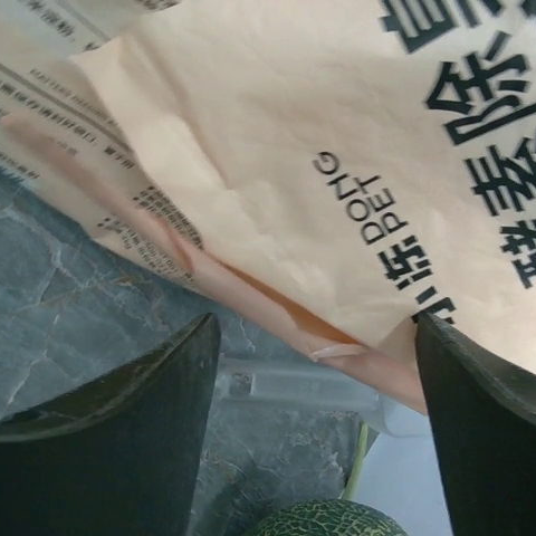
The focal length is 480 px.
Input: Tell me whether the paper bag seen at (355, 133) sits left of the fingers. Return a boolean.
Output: False
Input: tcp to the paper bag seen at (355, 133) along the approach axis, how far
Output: 17 mm
